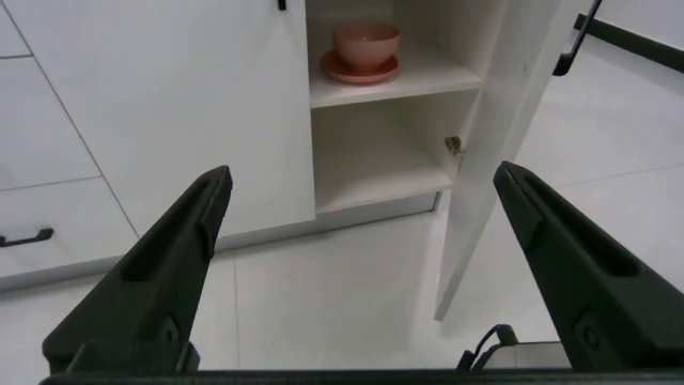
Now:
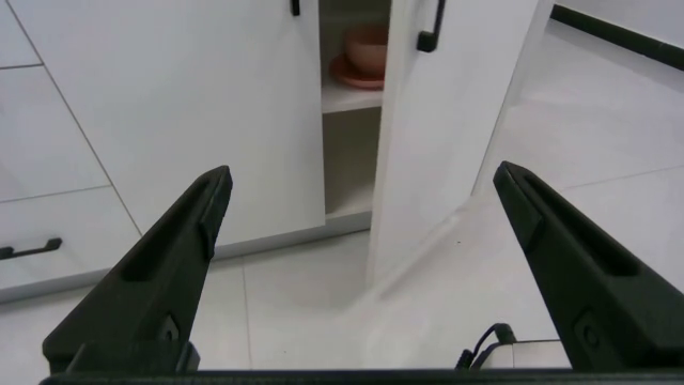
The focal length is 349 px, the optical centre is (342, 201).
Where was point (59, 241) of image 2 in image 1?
[50, 231]
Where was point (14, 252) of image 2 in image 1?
[6, 242]
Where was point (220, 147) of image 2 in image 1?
[210, 140]
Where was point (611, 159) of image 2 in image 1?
[604, 159]
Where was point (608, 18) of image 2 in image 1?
[606, 18]
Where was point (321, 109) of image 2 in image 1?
[309, 104]
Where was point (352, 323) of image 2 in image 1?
[340, 316]
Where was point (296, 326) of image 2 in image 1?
[285, 319]
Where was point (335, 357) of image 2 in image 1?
[322, 349]
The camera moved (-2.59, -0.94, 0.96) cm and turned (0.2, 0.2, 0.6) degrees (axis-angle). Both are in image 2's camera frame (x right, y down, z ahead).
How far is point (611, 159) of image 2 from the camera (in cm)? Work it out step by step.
Match in image 1: (604, 159)
Lens distortion: small
Corrected for the turn = (604, 159) rotated by (-0.2, -0.2, -0.6) degrees = (602, 158)
Parallax in x = 602 - 611 = -9 px, too small to triangulate
Depth: about 122.0 cm
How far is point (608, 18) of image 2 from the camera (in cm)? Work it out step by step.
Match in image 1: (606, 18)
Lens distortion: small
Corrected for the turn = (606, 18) rotated by (-0.2, -0.2, -0.6) degrees = (602, 17)
Parallax in x = 602 - 608 = -6 px, too small to triangulate
Depth: about 186.9 cm
